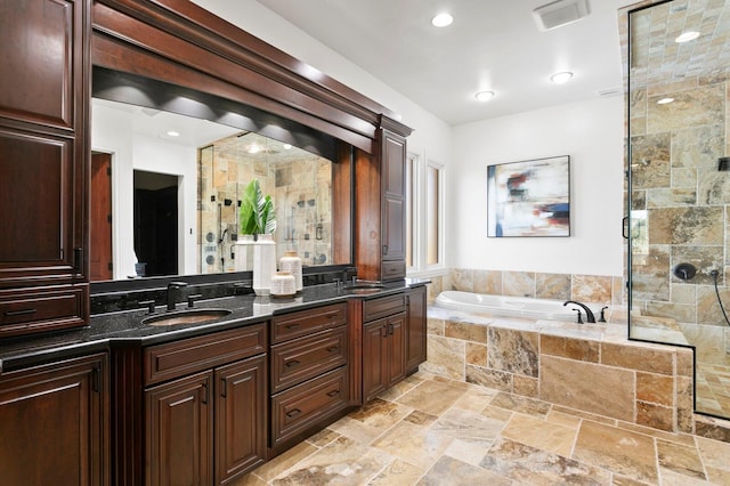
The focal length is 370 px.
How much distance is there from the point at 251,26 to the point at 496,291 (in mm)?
3934

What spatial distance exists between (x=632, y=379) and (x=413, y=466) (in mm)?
1693

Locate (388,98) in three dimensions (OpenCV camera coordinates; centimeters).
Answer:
(24, -149, 386)

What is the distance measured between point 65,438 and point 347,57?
10.3 feet

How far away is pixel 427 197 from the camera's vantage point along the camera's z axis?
15.2 ft

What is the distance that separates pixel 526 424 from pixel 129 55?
3146mm

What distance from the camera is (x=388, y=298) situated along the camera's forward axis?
2.90m

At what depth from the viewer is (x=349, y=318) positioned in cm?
258

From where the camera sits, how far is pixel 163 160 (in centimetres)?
216

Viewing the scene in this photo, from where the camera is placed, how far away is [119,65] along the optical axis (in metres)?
1.69

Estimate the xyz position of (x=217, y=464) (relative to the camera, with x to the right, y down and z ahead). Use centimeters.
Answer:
(-67, 101, 171)

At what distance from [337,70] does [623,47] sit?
2.35 m

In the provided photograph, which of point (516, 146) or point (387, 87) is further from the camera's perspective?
point (516, 146)

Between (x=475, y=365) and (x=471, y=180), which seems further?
(x=471, y=180)

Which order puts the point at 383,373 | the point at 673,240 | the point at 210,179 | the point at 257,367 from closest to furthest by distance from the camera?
1. the point at 257,367
2. the point at 210,179
3. the point at 383,373
4. the point at 673,240

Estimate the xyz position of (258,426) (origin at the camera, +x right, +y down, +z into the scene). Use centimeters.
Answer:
(-55, 94, 192)

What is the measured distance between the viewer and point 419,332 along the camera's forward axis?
3336mm

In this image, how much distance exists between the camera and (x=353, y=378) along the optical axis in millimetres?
2598

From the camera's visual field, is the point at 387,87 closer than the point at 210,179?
No

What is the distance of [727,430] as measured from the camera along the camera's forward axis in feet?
7.63

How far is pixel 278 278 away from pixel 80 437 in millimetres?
1268

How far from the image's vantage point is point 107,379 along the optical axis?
1.38 m

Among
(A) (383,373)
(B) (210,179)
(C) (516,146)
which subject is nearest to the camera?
(B) (210,179)
